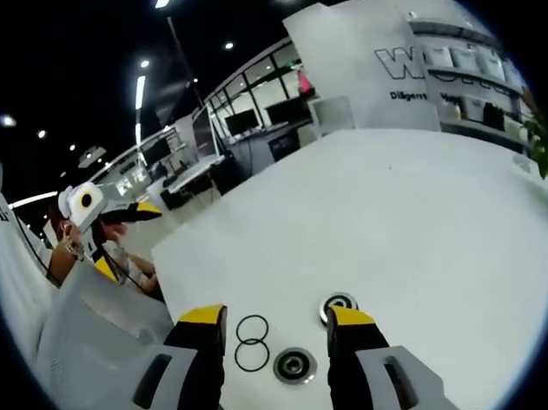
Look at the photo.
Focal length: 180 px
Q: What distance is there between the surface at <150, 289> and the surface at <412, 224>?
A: roughly 2.9ft
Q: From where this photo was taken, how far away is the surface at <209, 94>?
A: 13.9ft, roughly.
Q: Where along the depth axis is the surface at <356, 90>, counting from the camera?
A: About 6.1ft.
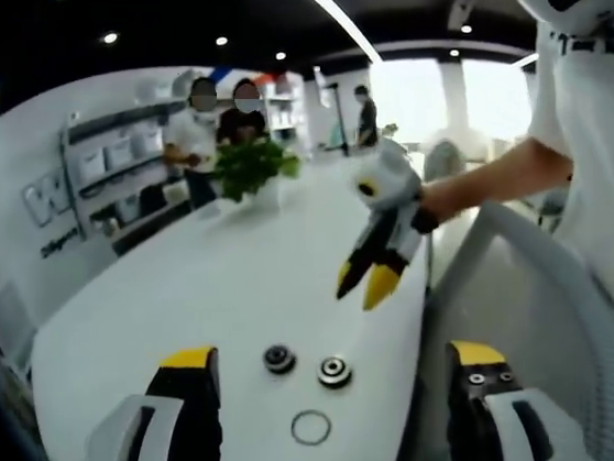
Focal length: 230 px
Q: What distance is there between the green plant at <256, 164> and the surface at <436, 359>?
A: roughly 2.6ft
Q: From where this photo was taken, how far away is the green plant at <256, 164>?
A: 2.7ft, roughly.
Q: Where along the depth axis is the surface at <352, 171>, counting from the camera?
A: About 4.5ft.
